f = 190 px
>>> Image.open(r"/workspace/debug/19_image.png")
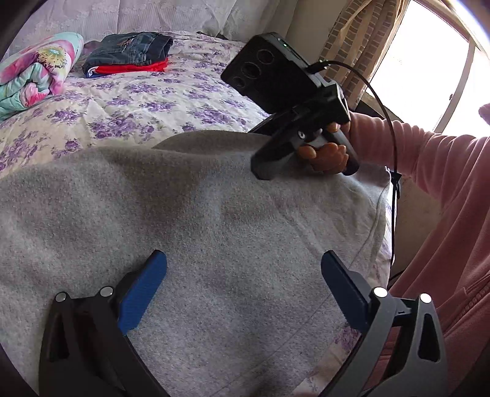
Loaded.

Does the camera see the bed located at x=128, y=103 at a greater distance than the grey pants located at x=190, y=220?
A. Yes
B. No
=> A
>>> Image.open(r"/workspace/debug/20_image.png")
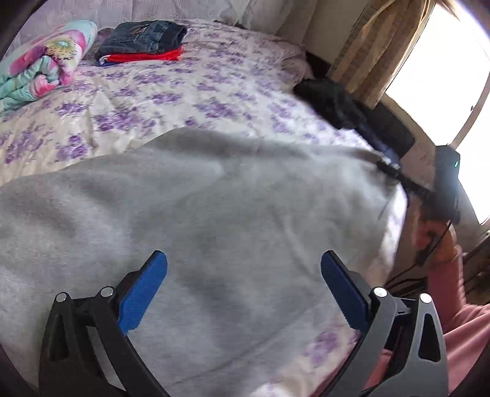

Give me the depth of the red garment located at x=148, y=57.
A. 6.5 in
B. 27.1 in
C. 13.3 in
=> C
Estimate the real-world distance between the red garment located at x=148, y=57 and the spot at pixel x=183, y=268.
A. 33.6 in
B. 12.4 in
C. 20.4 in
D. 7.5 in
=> C
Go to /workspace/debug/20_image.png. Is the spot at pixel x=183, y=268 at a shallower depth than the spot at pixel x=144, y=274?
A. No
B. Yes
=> A
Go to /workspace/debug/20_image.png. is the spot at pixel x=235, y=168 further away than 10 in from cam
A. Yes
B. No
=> B
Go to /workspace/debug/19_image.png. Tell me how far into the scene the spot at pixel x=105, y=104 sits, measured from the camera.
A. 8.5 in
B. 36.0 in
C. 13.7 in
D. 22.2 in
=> A
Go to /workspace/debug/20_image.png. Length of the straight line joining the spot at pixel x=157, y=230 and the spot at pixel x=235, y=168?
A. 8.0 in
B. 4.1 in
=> B
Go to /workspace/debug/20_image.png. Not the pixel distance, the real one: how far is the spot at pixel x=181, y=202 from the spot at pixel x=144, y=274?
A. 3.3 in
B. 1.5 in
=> A
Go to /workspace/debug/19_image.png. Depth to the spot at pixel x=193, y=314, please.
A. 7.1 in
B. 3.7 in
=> B
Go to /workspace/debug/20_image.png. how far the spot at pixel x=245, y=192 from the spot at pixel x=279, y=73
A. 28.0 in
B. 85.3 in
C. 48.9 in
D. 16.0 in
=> A
